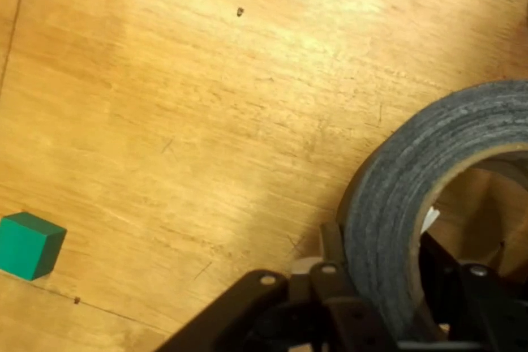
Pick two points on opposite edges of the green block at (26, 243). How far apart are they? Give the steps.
Physical size ≈ 3.9 cm
Opposite edges: (15, 275), (37, 216)
Apparent size = sqrt((37 - 15)^2 + (275 - 216)^2) = 63 px
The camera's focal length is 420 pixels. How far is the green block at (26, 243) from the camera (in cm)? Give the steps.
Depth = focal length * physical size / apparent size = 420 * 3.9 / 63 = 26.0 cm
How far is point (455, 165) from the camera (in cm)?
13.8
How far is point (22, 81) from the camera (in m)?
0.272
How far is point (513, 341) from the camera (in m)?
0.091
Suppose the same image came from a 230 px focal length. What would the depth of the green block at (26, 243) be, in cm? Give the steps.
Depth = focal length * physical size / apparent size = 230 * 3.9 / 63 = 14.2 cm
